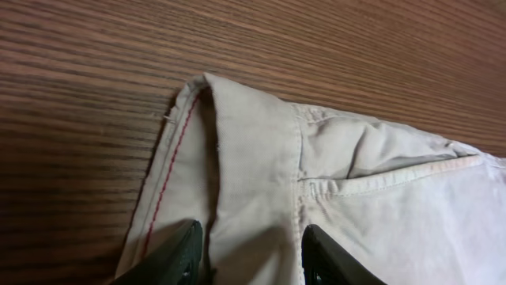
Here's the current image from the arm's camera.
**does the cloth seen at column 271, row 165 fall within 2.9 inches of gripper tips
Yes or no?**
Yes

